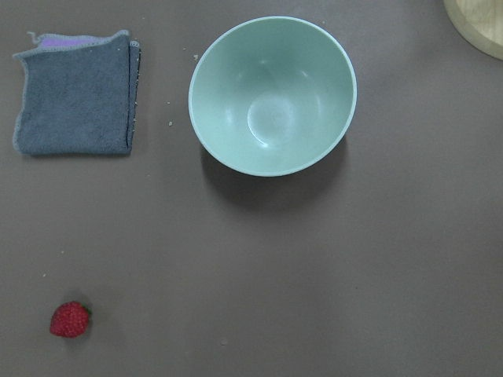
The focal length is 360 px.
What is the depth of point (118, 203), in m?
0.357
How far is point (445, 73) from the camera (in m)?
0.327
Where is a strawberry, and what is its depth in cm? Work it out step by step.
Pixel: (71, 317)
Opposite edges: (53, 315), (87, 323)
Size in the image = sqrt((87 - 53)**2 + (323 - 315)**2) = 35 px
True size ~ 3.0 cm
Distance = focal length * true size / size in the image = 360 * 3.0 / 35 = 30.9 cm
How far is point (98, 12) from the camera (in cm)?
39.4
